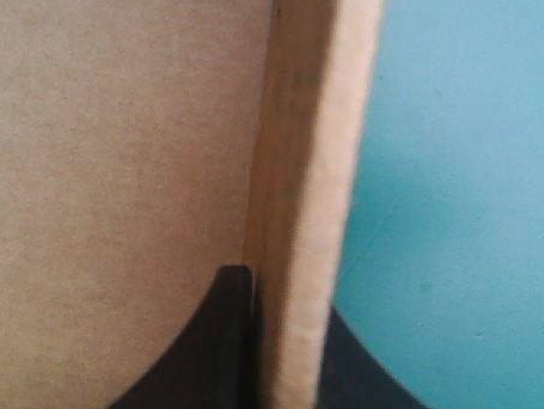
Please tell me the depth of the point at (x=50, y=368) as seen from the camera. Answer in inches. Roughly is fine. 7 inches
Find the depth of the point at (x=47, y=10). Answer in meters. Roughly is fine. 0.15 meters
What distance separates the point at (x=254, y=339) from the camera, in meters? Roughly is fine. 0.10 meters
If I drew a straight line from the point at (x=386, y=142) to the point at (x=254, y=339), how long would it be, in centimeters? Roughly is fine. 8 centimeters
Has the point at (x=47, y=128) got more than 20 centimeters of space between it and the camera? no
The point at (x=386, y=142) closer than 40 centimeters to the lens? yes
